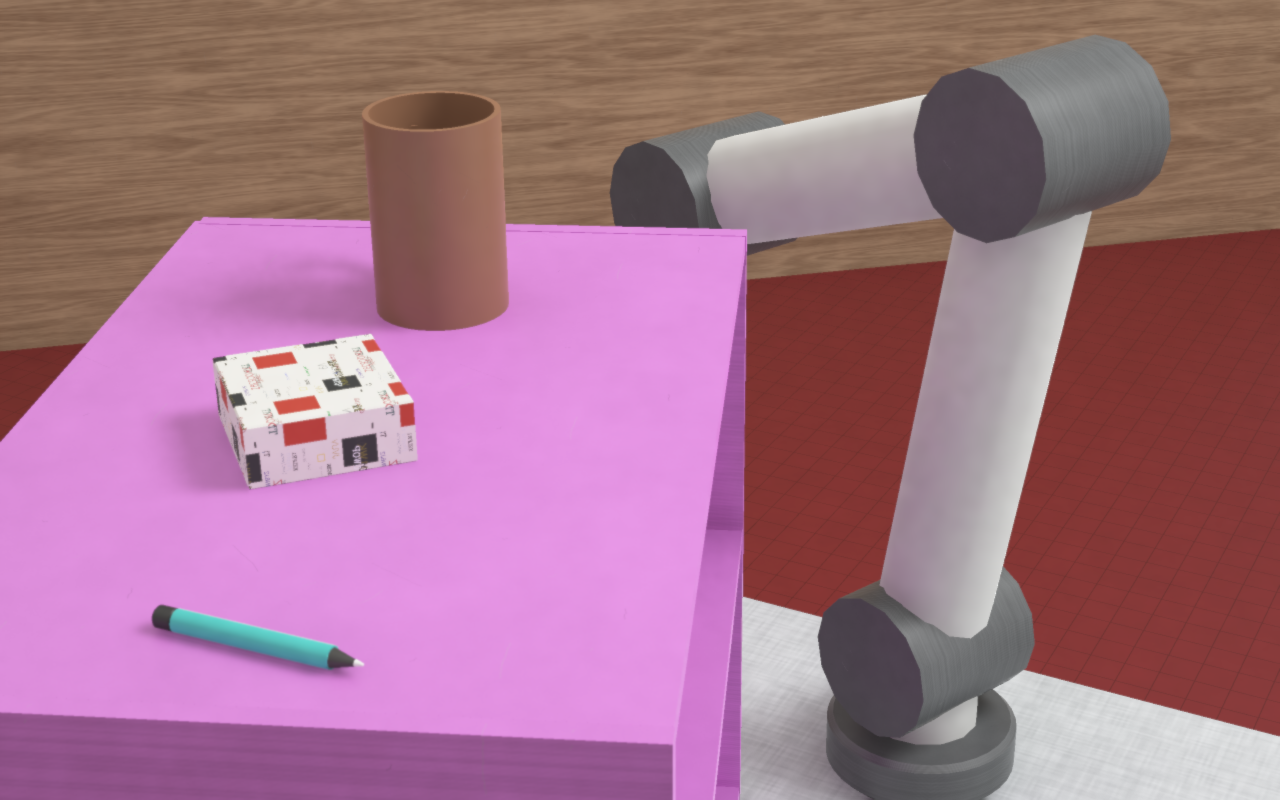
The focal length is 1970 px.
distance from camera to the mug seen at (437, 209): 38.1 inches
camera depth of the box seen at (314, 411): 33.2 inches
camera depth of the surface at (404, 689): 27.7 inches
